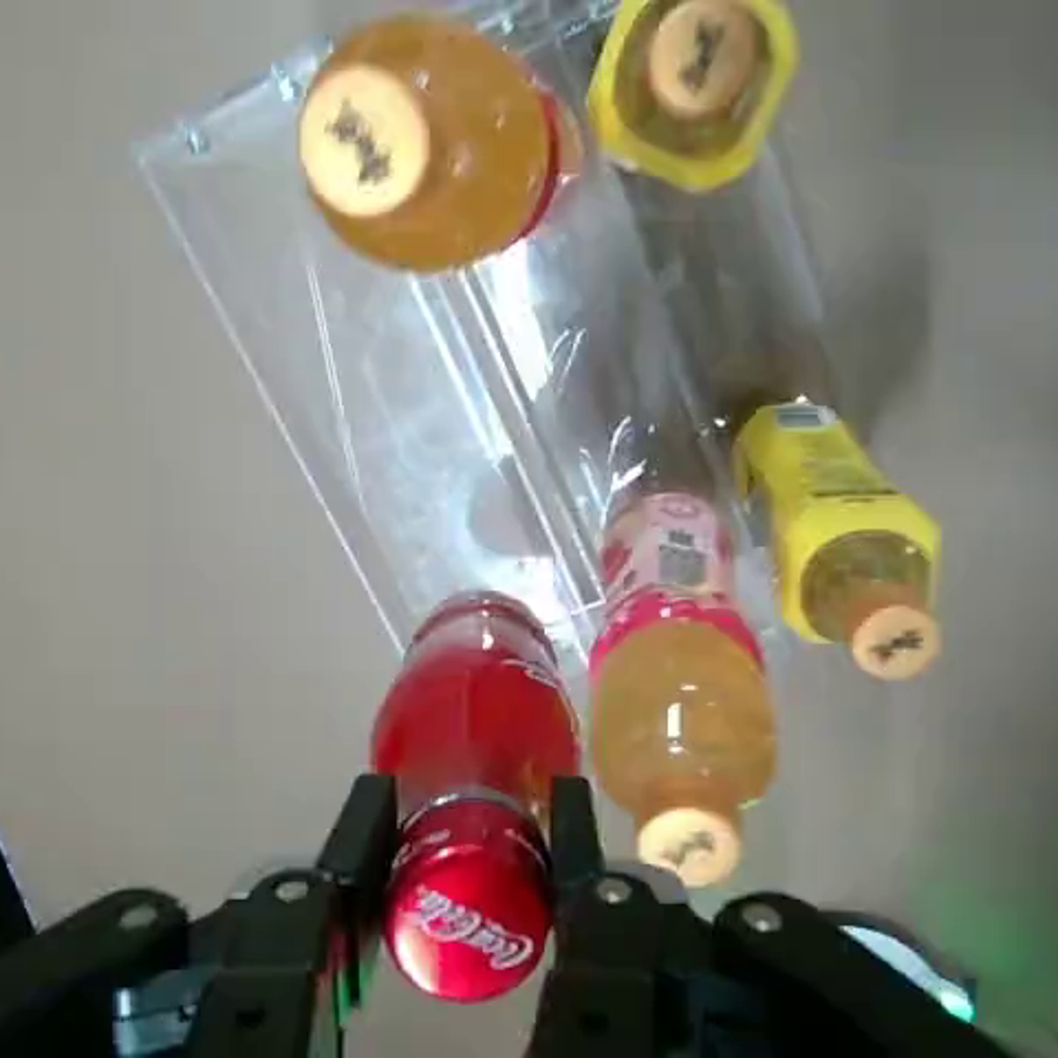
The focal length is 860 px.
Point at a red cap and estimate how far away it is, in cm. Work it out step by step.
Location: (466, 902)
Endpoints: (468, 796), (468, 1001)
Size in the image = 1001 - 796 = 205 px
Actual size: about 2.9 cm
Distance = focal length * actual size / size in the image = 860 * 2.9 / 205 = 12.2 cm
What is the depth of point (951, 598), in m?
0.51
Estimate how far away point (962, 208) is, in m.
0.43
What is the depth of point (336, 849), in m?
0.12
